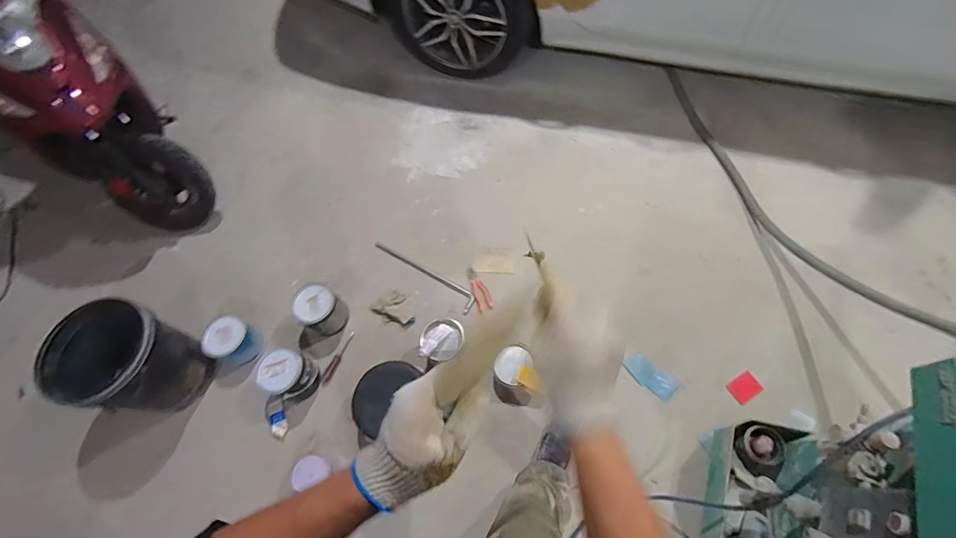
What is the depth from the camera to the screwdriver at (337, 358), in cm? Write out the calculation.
Edges: (353, 331), (322, 385)
Physical span across the line of sight: about 23.2 cm
Apparent span = sqrt((353 - 322)^2 + (385 - 331)^2) = 62 px
Focal length: about 420 px
Depth = focal length * physical span / apparent span = 420 * 23.2 / 62 = 157.2 cm
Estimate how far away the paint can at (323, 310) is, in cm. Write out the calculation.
Edges: (297, 291), (344, 328)
Physical span across the line of sight: about 22.0 cm
Apparent span = sqrt((344 - 297)^2 + (328 - 291)^2) = 60 px
Depth = focal length * physical span / apparent span = 420 * 22.0 / 60 = 154.0 cm
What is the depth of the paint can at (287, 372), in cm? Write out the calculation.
Edges: (255, 375), (320, 375)
Physical span across the line of sight: about 22.6 cm
Apparent span = 320 - 255 = 65 px
Depth = focal length * physical span / apparent span = 420 * 22.6 / 65 = 146.0 cm
